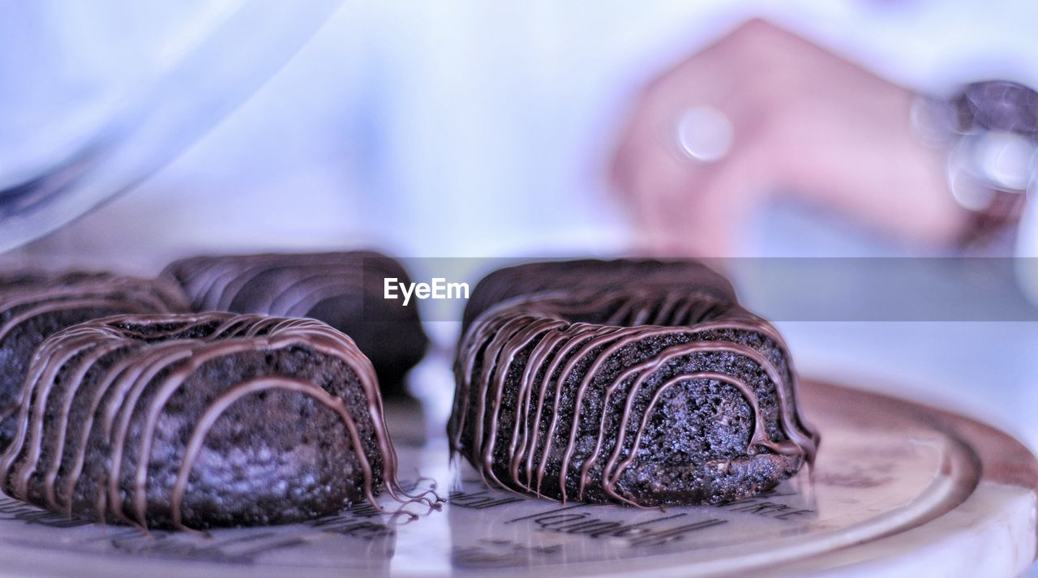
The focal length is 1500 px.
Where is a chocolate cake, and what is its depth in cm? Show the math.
Position in the image: (625, 388)
Endpoints: (456, 363), (815, 432)
Size in pixels = √((815 - 456)² + (432 - 363)²) = 366 px
True size ≈ 8.0 cm
Distance = focal length × true size / size in pixels = 1500 × 8.0 / 366 = 32.8 cm
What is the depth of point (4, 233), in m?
0.42
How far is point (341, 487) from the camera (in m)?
0.32
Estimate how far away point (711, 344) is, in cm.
32.5
